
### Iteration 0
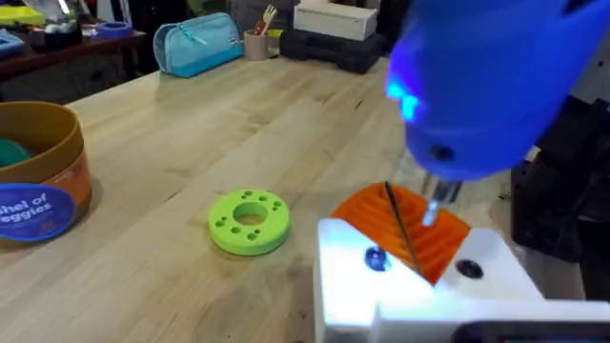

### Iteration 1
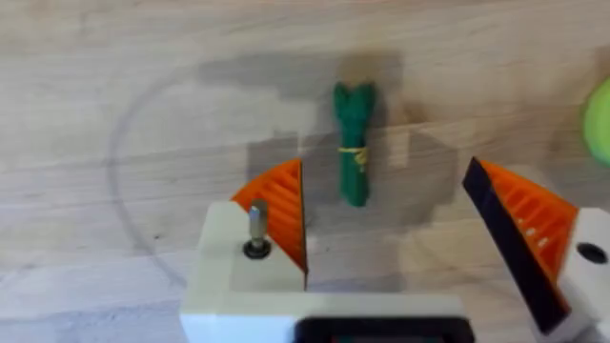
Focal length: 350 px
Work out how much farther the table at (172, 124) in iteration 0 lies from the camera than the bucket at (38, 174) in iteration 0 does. The table at (172, 124) in iteration 0 is farther by 252 mm.
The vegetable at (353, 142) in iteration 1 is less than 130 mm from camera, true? nope
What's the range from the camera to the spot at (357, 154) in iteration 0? That's 538 mm.
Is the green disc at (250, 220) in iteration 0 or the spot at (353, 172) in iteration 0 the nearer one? The green disc at (250, 220) in iteration 0, it seems.
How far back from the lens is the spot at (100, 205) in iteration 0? Depth: 404 mm.
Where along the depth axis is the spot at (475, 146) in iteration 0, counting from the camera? 112 mm, roughly.
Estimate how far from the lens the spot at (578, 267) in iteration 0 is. Roughly 382 mm.
